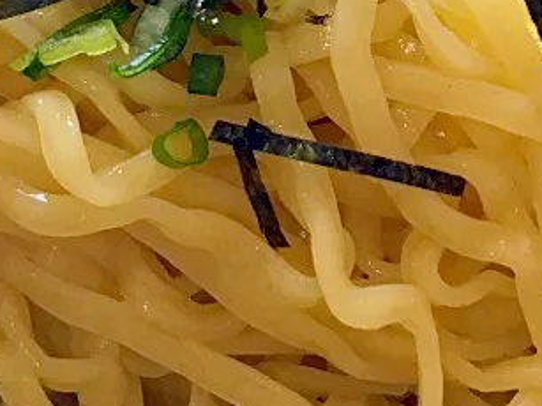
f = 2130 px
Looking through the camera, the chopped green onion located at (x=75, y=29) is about 24.4 centimeters away.
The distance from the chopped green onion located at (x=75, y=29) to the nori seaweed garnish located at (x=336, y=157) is 3.3 centimeters.
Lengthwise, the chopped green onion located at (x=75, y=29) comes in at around 1.5 centimeters.
